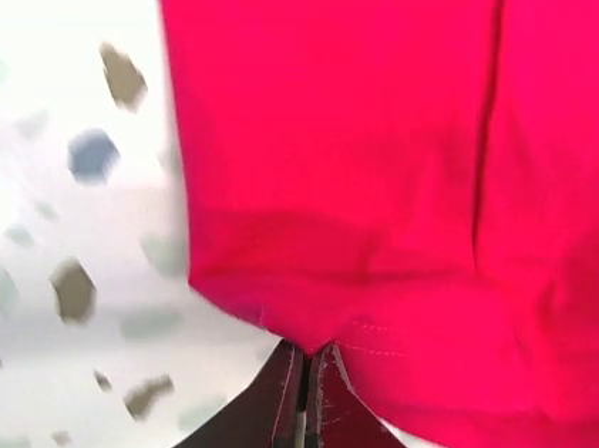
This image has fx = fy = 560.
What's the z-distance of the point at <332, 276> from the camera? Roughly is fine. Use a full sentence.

The estimated depth of the point at <332, 276> from the camera is 20 centimeters.

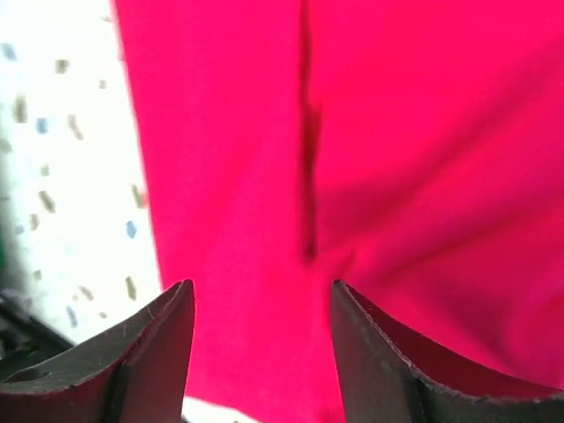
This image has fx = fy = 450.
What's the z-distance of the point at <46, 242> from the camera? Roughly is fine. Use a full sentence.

The estimated depth of the point at <46, 242> from the camera is 35 centimeters.

